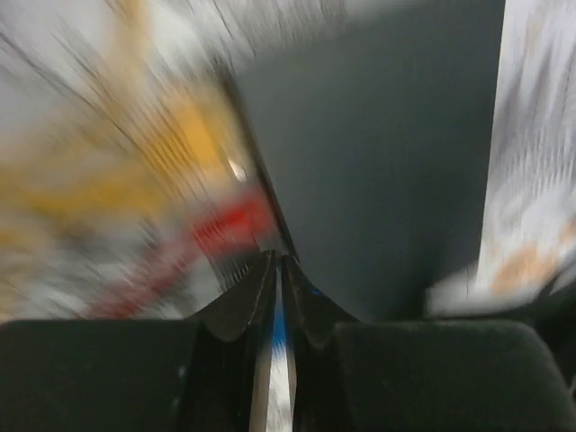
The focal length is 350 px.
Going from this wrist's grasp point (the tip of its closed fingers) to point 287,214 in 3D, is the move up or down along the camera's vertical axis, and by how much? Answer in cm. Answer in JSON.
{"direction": "up", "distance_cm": 2.0}

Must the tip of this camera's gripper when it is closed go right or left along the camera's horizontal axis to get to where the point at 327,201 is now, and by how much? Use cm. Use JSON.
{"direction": "right", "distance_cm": 2.2}

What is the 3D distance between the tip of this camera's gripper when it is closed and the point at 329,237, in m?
0.034

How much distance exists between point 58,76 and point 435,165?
0.161 metres

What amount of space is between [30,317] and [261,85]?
5.13 inches

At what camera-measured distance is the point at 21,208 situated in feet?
0.391

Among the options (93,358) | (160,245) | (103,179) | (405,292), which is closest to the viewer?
(93,358)

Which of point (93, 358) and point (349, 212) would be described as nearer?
point (93, 358)

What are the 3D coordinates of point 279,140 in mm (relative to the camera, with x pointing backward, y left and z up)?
(-138, 1, 31)

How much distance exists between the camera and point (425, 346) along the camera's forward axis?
0.031 metres

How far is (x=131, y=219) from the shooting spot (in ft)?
0.448

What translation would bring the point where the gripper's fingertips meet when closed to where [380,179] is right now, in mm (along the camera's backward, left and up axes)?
(-16, -48, 37)

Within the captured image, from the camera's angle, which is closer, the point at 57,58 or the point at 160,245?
the point at 57,58

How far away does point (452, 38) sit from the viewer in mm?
146

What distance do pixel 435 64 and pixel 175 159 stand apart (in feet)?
0.376

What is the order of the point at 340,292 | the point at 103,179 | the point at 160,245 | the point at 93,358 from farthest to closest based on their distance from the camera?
1. the point at 340,292
2. the point at 160,245
3. the point at 103,179
4. the point at 93,358

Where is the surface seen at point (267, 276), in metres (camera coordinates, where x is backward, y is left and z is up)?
(-0.125, 0.005, -0.020)

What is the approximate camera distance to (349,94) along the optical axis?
5.48 inches

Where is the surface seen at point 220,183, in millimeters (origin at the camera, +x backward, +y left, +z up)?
(-143, 25, 15)

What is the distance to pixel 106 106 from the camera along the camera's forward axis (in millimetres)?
113

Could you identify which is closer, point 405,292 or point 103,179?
point 103,179

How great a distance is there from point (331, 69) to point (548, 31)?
119 millimetres

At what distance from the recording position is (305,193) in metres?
0.154

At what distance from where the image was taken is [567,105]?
201 mm

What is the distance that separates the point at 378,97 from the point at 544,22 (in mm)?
94

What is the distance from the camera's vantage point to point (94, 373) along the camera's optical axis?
30 mm

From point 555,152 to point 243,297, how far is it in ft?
0.760
